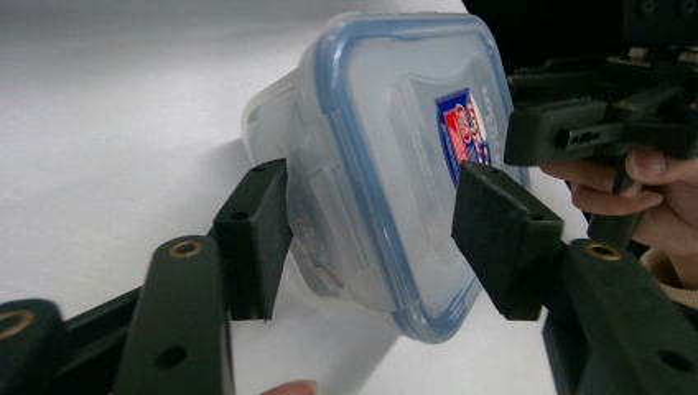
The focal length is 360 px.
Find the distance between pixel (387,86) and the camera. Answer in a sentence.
I'd estimate 4.4 in.
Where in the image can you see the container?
(395,188)
